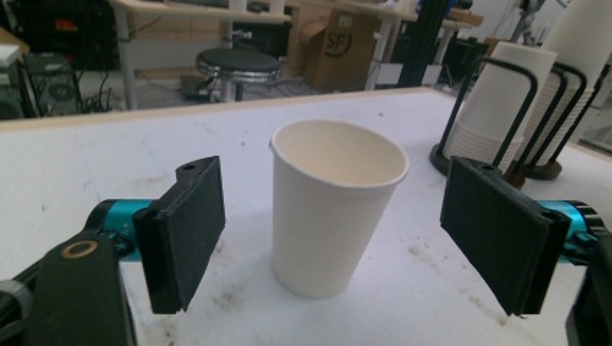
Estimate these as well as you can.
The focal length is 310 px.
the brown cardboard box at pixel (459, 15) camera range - 251.2 cm
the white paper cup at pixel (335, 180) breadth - 5.8 cm
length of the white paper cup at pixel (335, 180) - 10.6 cm
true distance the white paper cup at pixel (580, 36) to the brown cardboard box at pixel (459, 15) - 262.9 cm
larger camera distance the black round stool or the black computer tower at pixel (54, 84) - the black computer tower
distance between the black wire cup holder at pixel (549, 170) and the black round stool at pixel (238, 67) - 95.2 cm
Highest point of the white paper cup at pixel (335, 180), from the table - 9.2 cm
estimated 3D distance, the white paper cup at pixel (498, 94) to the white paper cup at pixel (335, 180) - 22.8 cm
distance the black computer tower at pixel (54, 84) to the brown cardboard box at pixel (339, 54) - 198.7 cm
